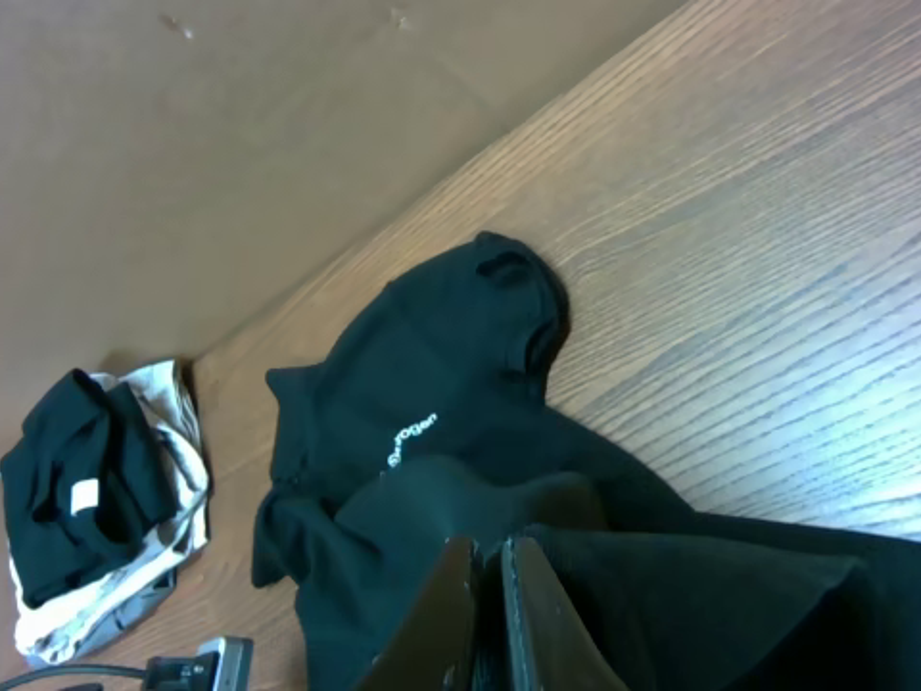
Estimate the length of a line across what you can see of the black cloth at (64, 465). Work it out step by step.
Actual size ≈ 19.3 cm
Endpoints: (36, 404), (113, 570)
Size in the image = √((113 − 36)² + (570 − 404)²) = 183 px
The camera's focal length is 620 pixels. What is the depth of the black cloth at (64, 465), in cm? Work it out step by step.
Distance from the camera = focal length × actual size ÷ size in the image = 620 × 19.3 ÷ 183 = 65.4 cm
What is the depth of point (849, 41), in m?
0.400
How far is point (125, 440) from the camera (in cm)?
63.4
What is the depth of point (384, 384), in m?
0.543
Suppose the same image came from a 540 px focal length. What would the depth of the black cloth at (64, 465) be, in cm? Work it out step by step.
Distance from the camera = focal length × actual size ÷ size in the image = 540 × 19.3 ÷ 183 = 57.0 cm
